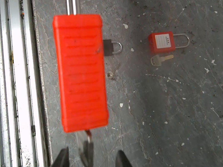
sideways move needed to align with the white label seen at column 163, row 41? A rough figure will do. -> The left/right gap between the gripper fingers and the white label seen at column 163, row 41 measures 152mm to the right.
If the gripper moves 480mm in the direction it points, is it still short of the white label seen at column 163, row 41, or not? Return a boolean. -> false
